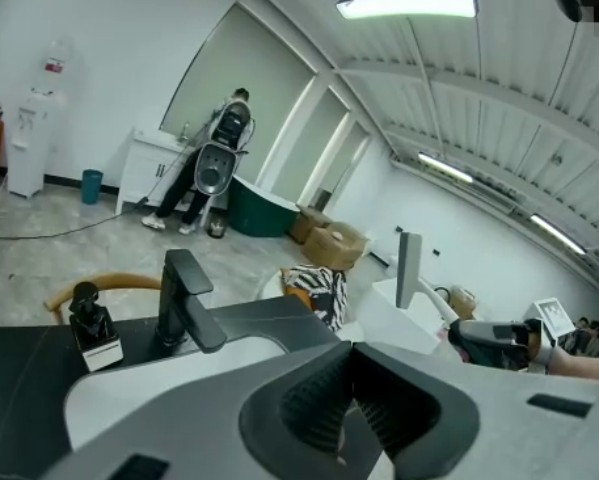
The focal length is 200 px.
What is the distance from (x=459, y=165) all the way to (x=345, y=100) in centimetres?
247.1

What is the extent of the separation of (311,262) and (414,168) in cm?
333.0

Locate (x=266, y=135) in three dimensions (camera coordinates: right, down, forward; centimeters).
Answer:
(-50.6, -146.9, 271.0)

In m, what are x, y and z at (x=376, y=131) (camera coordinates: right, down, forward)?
(1.506, -2.281, 3.623)

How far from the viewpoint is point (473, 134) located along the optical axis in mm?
1918

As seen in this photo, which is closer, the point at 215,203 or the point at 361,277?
the point at 215,203

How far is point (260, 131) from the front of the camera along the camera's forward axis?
262.6 centimetres

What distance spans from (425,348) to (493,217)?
3783 millimetres

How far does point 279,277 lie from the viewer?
145.7 centimetres

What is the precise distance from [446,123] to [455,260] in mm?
2845

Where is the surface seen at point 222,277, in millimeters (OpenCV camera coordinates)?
(-668, 313, 1701)

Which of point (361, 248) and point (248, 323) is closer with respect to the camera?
point (248, 323)

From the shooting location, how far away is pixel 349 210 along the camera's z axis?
4406 millimetres

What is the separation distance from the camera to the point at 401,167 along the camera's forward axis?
13.356 feet

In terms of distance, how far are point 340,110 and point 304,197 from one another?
1.661m

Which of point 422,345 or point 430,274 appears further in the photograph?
point 430,274

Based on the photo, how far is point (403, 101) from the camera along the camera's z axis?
242.8cm

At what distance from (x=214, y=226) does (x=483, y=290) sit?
195.53 inches

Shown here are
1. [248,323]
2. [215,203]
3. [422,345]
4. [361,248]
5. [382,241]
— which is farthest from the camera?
[382,241]

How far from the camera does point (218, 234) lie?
7.248 ft

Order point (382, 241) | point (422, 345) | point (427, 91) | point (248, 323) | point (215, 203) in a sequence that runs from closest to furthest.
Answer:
1. point (248, 323)
2. point (422, 345)
3. point (427, 91)
4. point (215, 203)
5. point (382, 241)

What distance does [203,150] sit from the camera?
1.610m

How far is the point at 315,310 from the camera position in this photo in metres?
1.379
